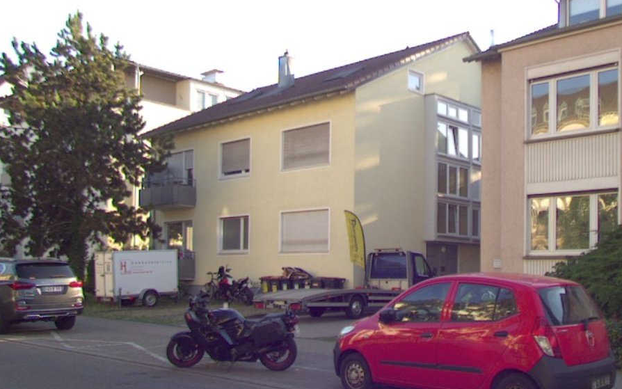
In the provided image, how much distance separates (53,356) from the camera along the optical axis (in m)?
13.0

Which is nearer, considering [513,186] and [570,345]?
[570,345]

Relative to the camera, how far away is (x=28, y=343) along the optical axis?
1566 cm

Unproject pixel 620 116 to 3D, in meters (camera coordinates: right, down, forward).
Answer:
(8.88, -2.18, 19.46)

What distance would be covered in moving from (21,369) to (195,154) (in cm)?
2111

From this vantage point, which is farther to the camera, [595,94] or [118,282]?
[118,282]

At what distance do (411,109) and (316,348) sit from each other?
1555 centimetres

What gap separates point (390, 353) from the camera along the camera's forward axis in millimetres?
8096

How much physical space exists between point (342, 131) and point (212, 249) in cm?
864

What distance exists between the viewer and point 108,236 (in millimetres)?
30121

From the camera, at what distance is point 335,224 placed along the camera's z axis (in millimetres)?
25053

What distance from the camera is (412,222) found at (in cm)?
2676

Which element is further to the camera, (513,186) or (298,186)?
(298,186)

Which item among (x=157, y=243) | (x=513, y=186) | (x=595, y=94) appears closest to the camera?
(x=595, y=94)

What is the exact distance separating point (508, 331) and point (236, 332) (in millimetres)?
5013

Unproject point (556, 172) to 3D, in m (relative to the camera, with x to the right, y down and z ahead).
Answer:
(6.49, -0.56, 18.01)

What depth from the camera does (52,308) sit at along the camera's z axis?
16947 millimetres

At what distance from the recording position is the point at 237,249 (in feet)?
96.4

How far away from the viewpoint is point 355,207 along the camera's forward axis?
80.5 ft

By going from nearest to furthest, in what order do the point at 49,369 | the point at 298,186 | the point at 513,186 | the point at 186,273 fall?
the point at 49,369 → the point at 513,186 → the point at 298,186 → the point at 186,273

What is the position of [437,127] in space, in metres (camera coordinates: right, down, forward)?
(5.07, -2.57, 27.57)

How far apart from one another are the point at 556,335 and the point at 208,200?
2502 cm

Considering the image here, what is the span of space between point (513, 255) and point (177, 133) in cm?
1845
